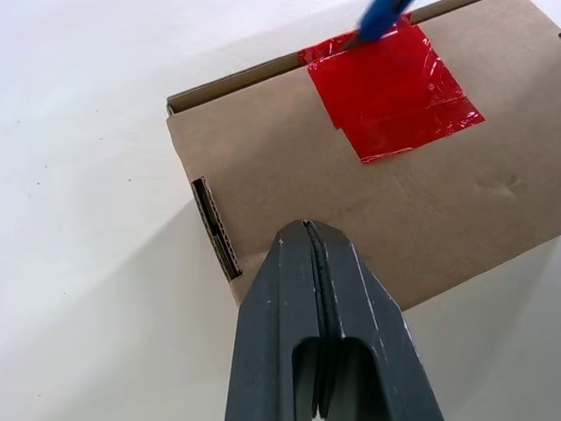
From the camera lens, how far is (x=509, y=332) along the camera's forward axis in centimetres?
12.2

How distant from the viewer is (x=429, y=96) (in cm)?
11.5

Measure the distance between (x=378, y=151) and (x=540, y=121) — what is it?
0.055m

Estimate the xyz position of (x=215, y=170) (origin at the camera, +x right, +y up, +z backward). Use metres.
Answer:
(-0.019, 0.012, -0.105)

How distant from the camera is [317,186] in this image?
0.105 meters

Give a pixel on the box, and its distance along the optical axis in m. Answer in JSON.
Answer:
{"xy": [289, 167], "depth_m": 0.106}

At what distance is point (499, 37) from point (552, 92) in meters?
0.027

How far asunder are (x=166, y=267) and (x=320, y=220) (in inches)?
2.81

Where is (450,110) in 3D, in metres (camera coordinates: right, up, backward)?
(0.056, 0.034, -0.113)

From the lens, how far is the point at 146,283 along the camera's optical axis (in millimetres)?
138

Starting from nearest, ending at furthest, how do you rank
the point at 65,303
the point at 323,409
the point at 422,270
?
1. the point at 323,409
2. the point at 422,270
3. the point at 65,303

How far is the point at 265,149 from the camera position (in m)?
0.107

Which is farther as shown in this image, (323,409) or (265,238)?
(265,238)

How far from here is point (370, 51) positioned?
12.0 cm

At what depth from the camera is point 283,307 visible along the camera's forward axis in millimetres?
61

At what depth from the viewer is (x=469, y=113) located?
11.3cm

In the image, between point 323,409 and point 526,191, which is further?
point 526,191

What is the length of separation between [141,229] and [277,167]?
7.4cm
